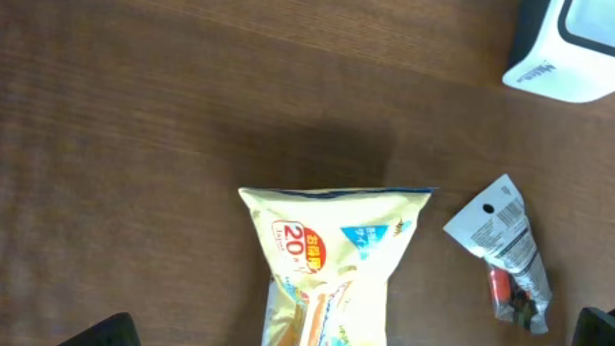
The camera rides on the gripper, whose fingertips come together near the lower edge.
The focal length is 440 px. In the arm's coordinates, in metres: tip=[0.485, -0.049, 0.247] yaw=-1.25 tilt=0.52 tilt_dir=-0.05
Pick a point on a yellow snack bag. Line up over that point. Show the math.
Yellow snack bag: pixel (336, 232)
Where the gripper would land: (296, 240)
Gap right in the image ≈ 0.025 m
Gap up in the image ≈ 0.004 m
Image right, in the arm's axes = (cos(yaw), sin(yaw)) = (cos(-1.25), sin(-1.25)) = (0.315, -0.949)
Image up, in the arm's axes = (-sin(yaw), cos(yaw)) = (0.949, 0.315)
Move = gap right * image right + gap up * image up = 0.025 * (0.315, -0.949) + 0.004 * (0.949, 0.315) = (0.012, -0.022) m
Goal = tip + move = (0.485, -0.049) + (0.012, -0.022) = (0.497, -0.071) m
Length of the move = sqrt(0.012^2 + (-0.022)^2) = 0.025 m
Lined up already (within 0.02 m)? 0.025 >= 0.02, so no
